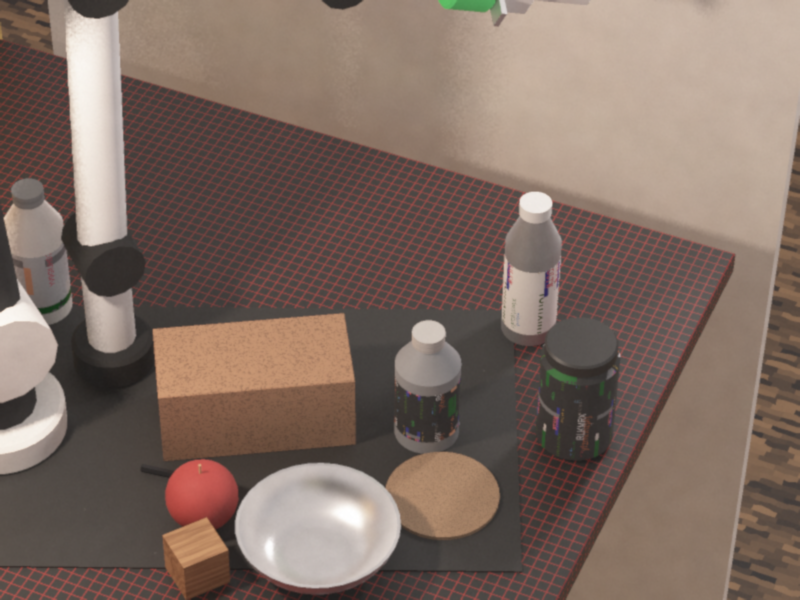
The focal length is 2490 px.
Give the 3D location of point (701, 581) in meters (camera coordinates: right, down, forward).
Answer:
(0.373, 0.348, 3.085)

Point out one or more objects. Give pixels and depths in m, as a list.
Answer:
- jar [577, 389]: 2.240 m
- box [255, 386]: 2.258 m

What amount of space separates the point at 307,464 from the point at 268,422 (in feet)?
0.21

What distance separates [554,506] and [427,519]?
0.388 feet

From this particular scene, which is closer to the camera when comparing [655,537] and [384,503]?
[384,503]

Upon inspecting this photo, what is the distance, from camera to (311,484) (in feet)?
7.39

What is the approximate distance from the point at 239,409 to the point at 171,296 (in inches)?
9.36

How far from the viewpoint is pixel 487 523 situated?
7.389 ft

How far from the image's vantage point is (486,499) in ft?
7.44

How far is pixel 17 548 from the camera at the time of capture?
2.23m

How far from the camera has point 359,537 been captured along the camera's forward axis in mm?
2233

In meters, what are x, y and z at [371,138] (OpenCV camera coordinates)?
(-0.032, -0.183, 2.830)

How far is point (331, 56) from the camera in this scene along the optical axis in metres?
2.77

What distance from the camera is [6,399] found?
7.345 feet

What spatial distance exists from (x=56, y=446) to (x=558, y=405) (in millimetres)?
466

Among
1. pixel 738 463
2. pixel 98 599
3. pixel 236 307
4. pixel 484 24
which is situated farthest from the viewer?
pixel 738 463

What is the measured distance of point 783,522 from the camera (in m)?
3.48
